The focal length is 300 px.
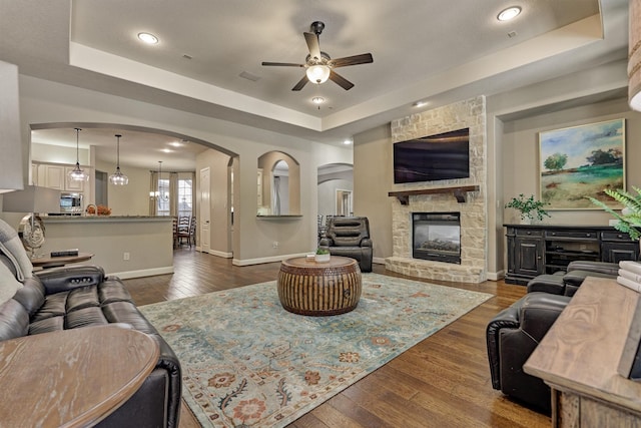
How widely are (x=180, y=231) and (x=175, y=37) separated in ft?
25.3

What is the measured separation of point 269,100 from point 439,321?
14.7 ft

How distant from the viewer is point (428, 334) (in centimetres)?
257

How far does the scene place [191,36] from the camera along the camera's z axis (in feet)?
11.4

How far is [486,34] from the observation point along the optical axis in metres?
3.50

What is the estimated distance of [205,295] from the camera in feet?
12.8

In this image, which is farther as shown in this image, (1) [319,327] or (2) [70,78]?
(2) [70,78]

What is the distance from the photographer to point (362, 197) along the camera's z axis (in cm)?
669

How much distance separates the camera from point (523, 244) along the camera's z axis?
4.24 metres

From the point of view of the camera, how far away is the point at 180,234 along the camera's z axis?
9.83 metres

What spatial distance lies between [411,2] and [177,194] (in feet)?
34.9

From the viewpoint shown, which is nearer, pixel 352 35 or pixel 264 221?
pixel 352 35

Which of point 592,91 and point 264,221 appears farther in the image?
point 264,221

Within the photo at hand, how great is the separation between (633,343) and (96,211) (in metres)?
6.59

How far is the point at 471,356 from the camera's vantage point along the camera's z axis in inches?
85.9

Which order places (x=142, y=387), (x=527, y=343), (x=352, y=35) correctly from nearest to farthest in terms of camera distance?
(x=142, y=387) → (x=527, y=343) → (x=352, y=35)

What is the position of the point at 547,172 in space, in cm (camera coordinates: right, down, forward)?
(333, -60, 441)

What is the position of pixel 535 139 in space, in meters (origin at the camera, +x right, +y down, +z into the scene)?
(3.27, -1.13, 4.57)

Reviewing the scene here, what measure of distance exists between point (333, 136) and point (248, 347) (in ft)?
17.9

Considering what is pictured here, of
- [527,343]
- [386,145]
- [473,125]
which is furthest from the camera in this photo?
[386,145]

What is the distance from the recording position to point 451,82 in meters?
4.34

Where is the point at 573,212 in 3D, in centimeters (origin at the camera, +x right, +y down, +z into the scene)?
(359, -1, 426)

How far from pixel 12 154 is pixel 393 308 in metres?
3.16
